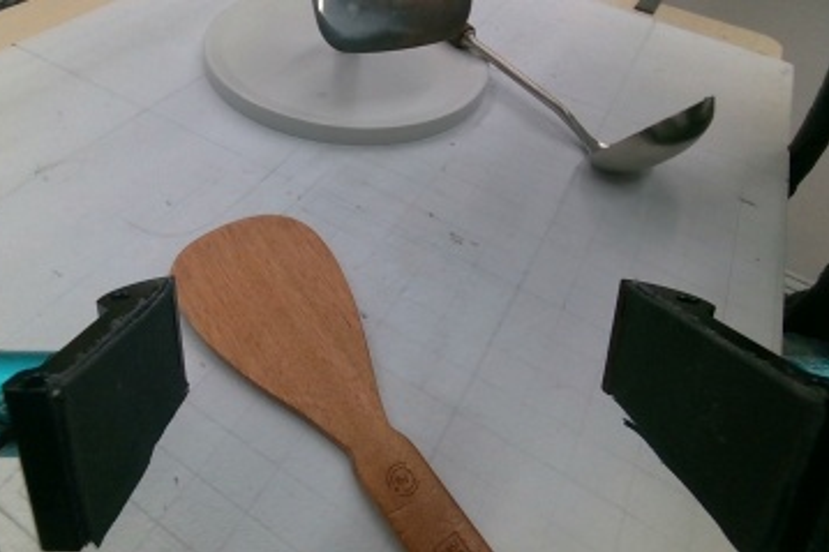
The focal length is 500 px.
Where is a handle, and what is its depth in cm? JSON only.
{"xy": [435, 527], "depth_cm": 17.3}
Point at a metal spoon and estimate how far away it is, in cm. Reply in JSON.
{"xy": [366, 26], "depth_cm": 28.3}
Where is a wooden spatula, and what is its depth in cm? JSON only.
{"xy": [264, 292], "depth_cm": 23.1}
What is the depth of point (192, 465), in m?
0.19
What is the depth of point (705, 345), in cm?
7.6
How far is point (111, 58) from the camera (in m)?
0.35
